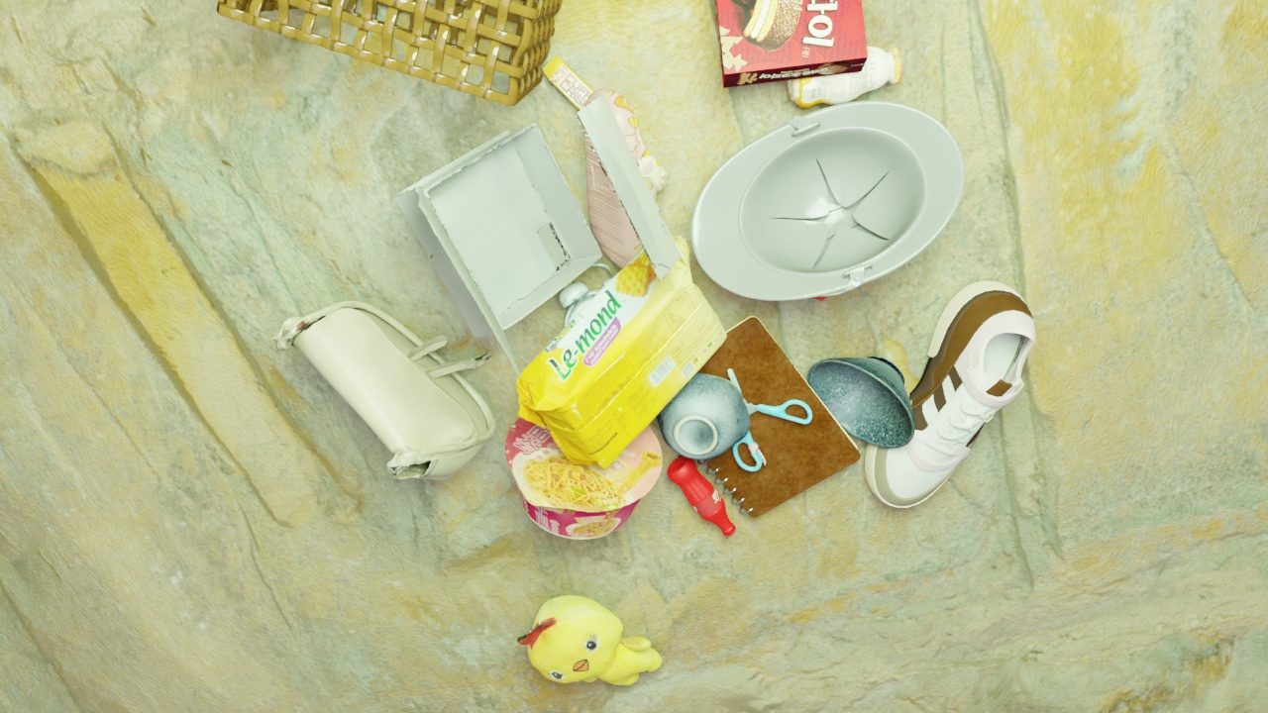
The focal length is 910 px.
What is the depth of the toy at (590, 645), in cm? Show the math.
Edges: (518, 641), (651, 642)
Physical size ≈ 17.3 cm
Apparent size = sqrt((651 - 518)^2 + (642 - 641)^2) = 133 px
Depth = focal length * physical size / apparent size = 910 * 17.3 / 133 = 118.4 cm
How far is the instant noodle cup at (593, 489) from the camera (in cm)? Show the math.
Edges: (506, 457), (663, 457)
Physical size ≈ 18.1 cm
Apparent size = 663 - 506 = 157 px
Depth = focal length * physical size / apparent size = 910 * 18.1 / 157 = 104.9 cm
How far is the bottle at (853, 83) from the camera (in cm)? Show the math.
Edges: (790, 100), (901, 56)
Physical size ≈ 11.9 cm
Apparent size = sqrt((901 - 790)^2 + (100 - 56)^2) = 119 px
Depth = focal length * physical size / apparent size = 910 * 11.9 / 119 = 91.0 cm
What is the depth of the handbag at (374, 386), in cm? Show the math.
Edges: (333, 304), (473, 458)
Physical size ≈ 22.9 cm
Apparent size = sqrt((473 - 333)^2 + (458 - 304)^2) = 208 px
Depth = focal length * physical size / apparent size = 910 * 22.9 / 208 = 100.2 cm
